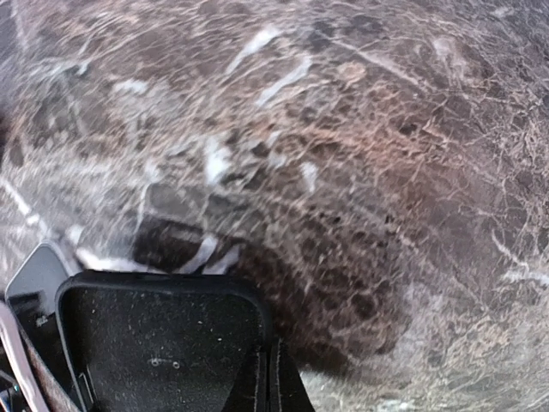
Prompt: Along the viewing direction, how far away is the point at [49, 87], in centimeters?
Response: About 10.5 centimeters

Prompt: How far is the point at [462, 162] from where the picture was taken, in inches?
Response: About 3.2 inches

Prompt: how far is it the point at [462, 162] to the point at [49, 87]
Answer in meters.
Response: About 0.174 meters

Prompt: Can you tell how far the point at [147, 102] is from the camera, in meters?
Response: About 0.097 meters

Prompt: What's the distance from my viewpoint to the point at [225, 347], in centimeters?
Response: About 8.8 centimeters

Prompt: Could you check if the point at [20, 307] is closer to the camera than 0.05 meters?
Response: Nope

